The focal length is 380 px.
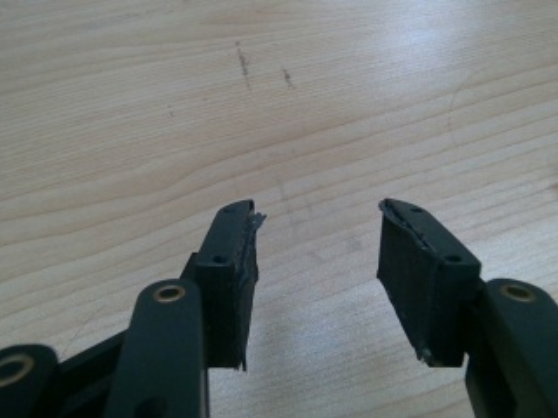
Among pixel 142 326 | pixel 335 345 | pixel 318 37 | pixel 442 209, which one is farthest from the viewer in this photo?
pixel 318 37

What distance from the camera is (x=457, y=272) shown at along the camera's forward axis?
72 mm

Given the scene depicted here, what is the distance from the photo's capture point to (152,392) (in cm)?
5.0

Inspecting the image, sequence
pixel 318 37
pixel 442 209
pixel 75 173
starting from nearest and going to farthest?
pixel 442 209, pixel 75 173, pixel 318 37

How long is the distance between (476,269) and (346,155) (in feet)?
0.354

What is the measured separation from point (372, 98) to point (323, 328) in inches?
4.57

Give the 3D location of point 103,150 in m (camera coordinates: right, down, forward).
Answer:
(-0.086, -0.029, 0.186)

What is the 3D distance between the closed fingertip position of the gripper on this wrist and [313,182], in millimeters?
58

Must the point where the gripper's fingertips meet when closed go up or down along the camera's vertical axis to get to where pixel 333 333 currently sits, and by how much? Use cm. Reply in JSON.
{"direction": "down", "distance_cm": 4.2}

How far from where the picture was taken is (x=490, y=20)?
0.699 feet

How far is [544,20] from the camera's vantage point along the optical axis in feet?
0.689

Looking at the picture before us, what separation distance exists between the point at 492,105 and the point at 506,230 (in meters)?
0.068

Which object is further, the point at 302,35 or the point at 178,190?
the point at 302,35

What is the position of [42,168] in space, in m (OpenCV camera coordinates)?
(-0.115, -0.020, 0.183)

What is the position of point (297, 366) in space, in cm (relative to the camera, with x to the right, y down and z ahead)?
(0.6, 5.4, 13.0)

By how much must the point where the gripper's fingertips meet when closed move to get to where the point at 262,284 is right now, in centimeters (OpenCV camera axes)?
(-1.6, 2.7, 3.4)

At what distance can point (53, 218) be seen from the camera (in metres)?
0.168

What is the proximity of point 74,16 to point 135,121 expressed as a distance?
112 millimetres

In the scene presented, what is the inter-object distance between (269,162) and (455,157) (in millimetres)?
84

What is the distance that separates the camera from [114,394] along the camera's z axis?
5.0 centimetres

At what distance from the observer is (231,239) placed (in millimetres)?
83

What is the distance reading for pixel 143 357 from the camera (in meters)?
0.056

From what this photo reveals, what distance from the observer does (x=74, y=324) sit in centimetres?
14.3

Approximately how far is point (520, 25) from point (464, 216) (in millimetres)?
133

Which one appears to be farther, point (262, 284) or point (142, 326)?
point (262, 284)

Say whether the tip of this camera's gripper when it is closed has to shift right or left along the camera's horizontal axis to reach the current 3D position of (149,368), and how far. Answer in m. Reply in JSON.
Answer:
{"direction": "left", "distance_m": 0.028}
